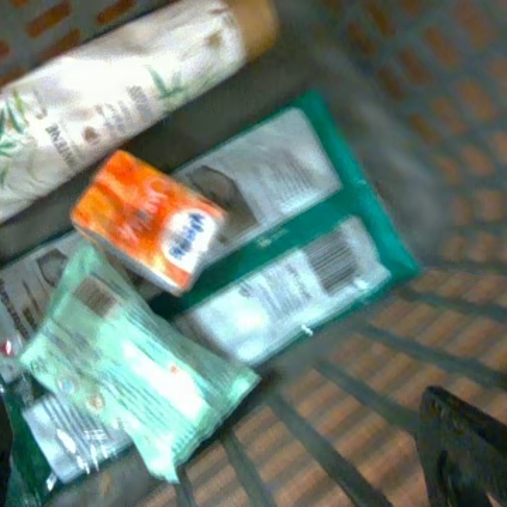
Prompt: When the wrist drifts left in the image from above the green packet located at (107, 354), is it going toward or away from the barcode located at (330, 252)?
Response: away from

Prompt: Hit the barcode sideways toward the nearest side edge of the frame. Which way is that, left or right?
Response: right

Prompt: In image coordinates where y increases downward, which object has the smaller y value: the barcode or the green packet located at (107, 354)?
Response: the barcode

